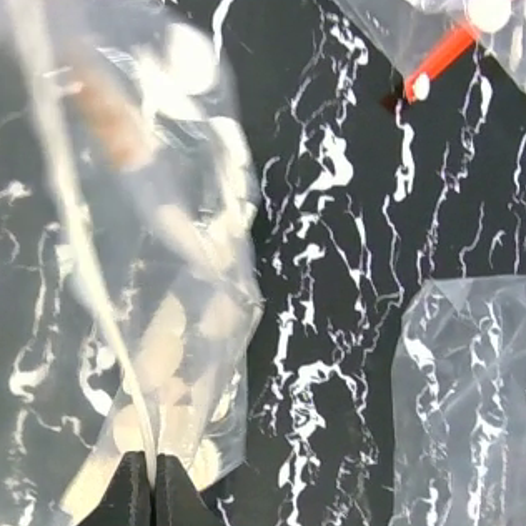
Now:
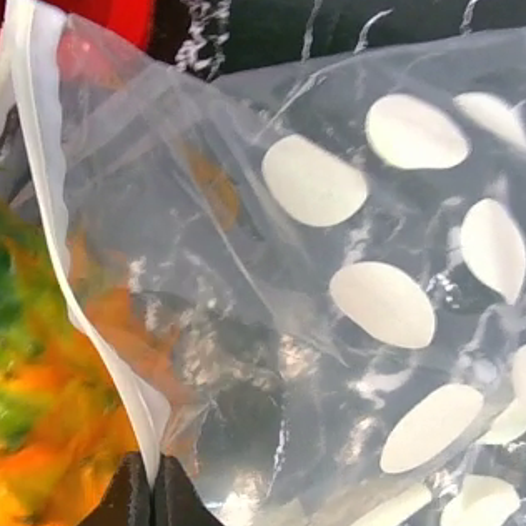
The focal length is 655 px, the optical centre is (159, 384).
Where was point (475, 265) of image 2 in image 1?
[76, 272]
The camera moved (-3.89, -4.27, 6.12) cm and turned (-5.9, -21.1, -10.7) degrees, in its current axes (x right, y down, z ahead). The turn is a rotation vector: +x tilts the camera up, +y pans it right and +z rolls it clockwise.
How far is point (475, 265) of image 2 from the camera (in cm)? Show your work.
Same point in image 1: (76, 272)
Lens distortion: small
With the camera's turn undone = (76, 272) rotated by (5.9, 21.1, 10.7) degrees = (351, 206)
Disparity in x = 351 - 475 = -124 px
Pixels from centre = 351 - 159 = 192 px
Depth = (focal length · move right - pixels from centre · move ahead) / disparity = (655 · (-3.89) - 192 · 6.12) / (-124) = (-2547.95 - 1175.04) / (-124) = -3722.99 / (-124) = 30.0 cm
